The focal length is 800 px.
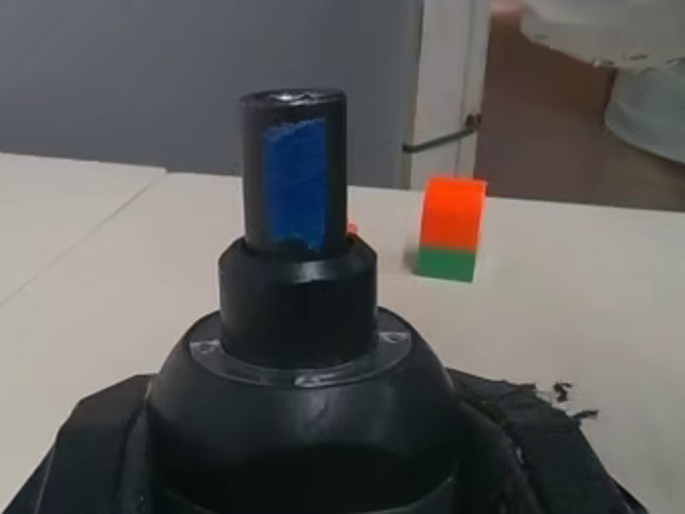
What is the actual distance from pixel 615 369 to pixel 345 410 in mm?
324

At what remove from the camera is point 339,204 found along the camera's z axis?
0.079m

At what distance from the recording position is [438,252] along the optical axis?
463 mm

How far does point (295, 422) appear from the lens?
0.244ft

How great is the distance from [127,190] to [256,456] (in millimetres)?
542

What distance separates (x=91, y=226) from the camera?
0.520m

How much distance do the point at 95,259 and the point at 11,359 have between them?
120 mm

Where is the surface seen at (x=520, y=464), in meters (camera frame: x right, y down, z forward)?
(0.016, 0.019, 0.075)

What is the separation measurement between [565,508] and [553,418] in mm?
14

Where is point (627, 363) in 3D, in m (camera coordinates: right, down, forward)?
(0.128, 0.049, 0.379)

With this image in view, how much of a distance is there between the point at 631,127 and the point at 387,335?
876 millimetres

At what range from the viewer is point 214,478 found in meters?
0.076

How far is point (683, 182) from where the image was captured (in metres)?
0.923

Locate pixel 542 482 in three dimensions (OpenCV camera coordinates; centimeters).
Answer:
(1.7, 2.0, 7.2)

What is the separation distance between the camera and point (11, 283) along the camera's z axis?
1.442 ft

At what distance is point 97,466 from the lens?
7.1 centimetres

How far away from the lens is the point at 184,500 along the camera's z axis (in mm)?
78

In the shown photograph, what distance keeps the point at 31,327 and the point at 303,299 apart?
1.158 ft
